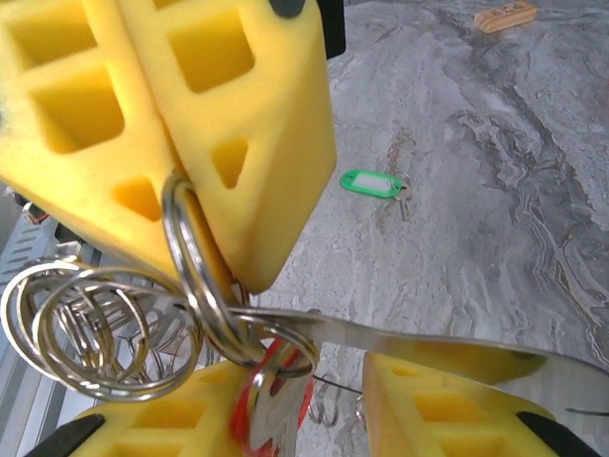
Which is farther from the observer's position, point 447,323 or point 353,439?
point 447,323

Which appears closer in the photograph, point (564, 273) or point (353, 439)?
point (353, 439)

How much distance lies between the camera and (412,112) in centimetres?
36.3

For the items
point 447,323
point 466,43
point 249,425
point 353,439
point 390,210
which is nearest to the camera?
point 249,425

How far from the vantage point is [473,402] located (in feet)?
0.220

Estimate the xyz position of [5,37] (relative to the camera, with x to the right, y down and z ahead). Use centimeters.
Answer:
(-4.0, -2.6, 5.2)

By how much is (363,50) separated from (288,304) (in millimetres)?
342

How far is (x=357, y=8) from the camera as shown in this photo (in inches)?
21.29

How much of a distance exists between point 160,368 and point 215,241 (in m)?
0.197

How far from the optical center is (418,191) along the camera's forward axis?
0.971 feet

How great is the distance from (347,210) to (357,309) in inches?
3.30

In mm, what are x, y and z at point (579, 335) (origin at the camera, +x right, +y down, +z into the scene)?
(150, 59, 208)

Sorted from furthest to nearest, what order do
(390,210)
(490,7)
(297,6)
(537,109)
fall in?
(490,7) → (537,109) → (390,210) → (297,6)

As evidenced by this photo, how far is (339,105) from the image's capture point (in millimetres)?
388

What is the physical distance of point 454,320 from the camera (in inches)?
8.84

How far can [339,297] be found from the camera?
24.6cm

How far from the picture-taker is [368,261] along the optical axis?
0.260 metres

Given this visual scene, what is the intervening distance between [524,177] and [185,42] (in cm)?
29.9

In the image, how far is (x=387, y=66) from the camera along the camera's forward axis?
423 millimetres

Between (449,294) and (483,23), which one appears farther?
(483,23)

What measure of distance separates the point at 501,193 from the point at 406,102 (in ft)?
0.465

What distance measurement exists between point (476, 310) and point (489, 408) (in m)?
0.178

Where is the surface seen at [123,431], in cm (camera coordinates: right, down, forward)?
(-2.9, 3.2, 6.1)
